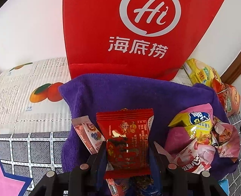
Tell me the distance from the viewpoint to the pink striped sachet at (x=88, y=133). 12 centimetres
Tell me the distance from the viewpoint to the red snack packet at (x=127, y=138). 10 centimetres
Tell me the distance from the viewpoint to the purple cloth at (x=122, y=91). 20 centimetres
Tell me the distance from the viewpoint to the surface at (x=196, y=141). 13 centimetres
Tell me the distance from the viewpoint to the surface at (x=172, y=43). 16 centimetres
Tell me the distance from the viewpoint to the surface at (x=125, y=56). 18 centimetres
